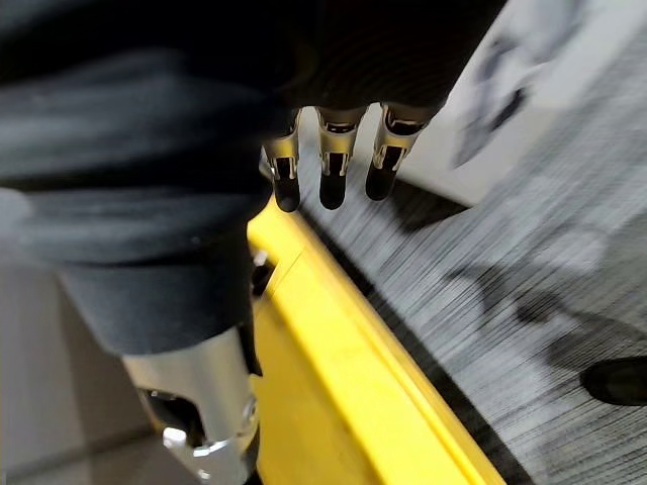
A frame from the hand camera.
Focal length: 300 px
Which has the lower depth value, the surface at (395, 209) or the surface at (556, 399)? Reply in plain English.
Answer:
It's the surface at (556, 399).
From the camera, how far is the surface at (618, 354)? Reply in plain English.
Answer:
43.9 cm, roughly.
The surface at (594, 319) closer than 90 cm to the lens? Answer yes or no.
Answer:
yes
Could you estimate how far the surface at (285, 271) is from the camera? Reply in plain English.
Answer:
Close to 58.4 cm.
Tell me the distance between the surface at (594, 319) and the surface at (320, 323). Reply in plain English.
Answer:
Best guess: 41.9 cm.
Tell me the distance from the viewpoint to the surface at (468, 194). Reply in plain English.
Answer:
It's 54.5 cm away.
Give me the depth of the surface at (320, 323). Reply in plain English.
Answer:
Depth: 53.2 cm.
